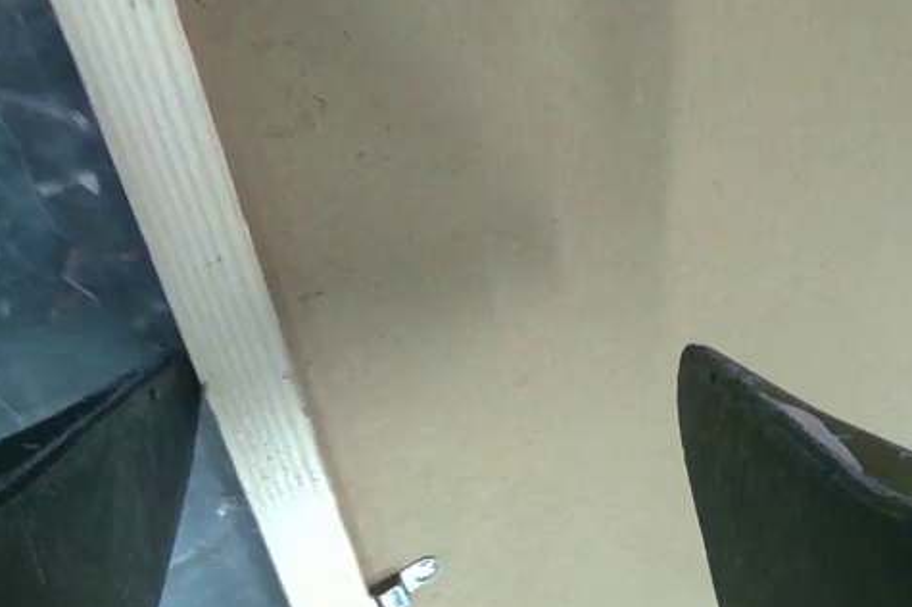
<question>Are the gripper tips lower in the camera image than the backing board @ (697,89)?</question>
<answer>yes</answer>
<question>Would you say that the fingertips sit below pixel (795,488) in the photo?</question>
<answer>no</answer>
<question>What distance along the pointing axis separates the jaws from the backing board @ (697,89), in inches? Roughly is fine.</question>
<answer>~2 inches</answer>
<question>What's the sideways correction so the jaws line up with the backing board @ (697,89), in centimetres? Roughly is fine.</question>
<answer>5 centimetres right</answer>
